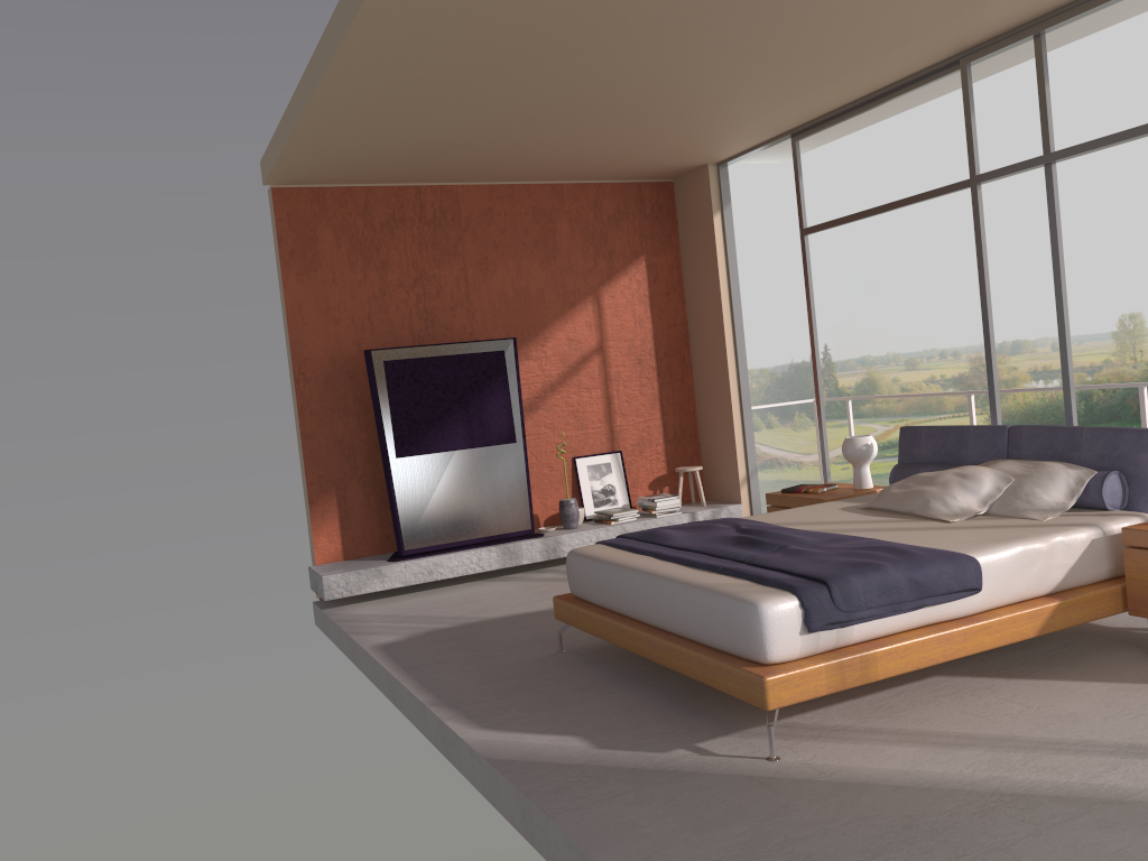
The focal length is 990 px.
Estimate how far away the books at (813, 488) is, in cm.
663.0
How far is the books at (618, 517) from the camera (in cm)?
825.6
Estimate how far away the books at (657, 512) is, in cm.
839.2
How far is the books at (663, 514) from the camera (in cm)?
838.8
